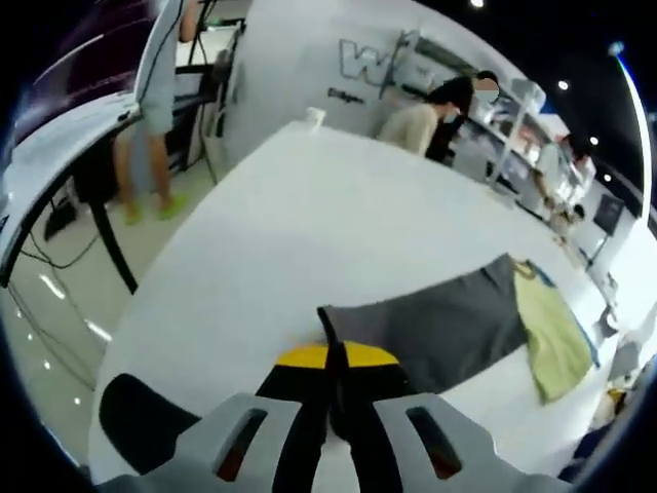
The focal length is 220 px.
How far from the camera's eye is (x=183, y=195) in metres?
1.518

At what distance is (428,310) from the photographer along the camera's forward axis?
0.207 meters

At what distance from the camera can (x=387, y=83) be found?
76.13 inches

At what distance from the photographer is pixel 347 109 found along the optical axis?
2.181 metres

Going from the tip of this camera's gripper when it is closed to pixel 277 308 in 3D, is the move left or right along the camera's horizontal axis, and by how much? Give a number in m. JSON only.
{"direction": "left", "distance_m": 0.044}

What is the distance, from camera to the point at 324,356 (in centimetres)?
9.1

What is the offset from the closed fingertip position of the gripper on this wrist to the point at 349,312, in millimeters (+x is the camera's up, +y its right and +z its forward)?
(-5, 16, 53)

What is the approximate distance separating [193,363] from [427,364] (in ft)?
0.616

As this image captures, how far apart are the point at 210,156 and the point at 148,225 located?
1201 mm

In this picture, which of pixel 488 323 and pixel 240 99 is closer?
pixel 488 323

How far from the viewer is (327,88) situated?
200.8 centimetres

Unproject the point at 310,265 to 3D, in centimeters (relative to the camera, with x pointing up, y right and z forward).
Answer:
(-1.9, -2.3, 21.8)

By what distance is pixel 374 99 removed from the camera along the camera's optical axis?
2.088 meters

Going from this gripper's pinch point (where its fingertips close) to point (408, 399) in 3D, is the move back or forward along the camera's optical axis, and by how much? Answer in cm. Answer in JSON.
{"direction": "back", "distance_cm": 6.7}

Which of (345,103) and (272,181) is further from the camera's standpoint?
(345,103)

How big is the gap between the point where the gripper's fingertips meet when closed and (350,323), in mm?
46

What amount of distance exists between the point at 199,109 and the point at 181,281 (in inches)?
86.55

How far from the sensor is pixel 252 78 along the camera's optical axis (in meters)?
1.647

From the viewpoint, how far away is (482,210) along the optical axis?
1.931 ft

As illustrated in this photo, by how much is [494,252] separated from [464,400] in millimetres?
349

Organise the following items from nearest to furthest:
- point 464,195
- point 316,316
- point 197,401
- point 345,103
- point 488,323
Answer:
point 197,401 → point 316,316 → point 488,323 → point 464,195 → point 345,103

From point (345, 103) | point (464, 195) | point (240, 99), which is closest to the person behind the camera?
point (464, 195)

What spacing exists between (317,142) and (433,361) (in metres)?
0.624

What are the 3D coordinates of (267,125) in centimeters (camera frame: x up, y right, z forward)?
(135.1, -73.9, 209.1)

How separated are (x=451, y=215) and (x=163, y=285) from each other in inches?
20.45

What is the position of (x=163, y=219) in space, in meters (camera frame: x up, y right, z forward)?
(0.207, -1.271, 1.261)

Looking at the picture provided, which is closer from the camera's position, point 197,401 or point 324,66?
point 197,401
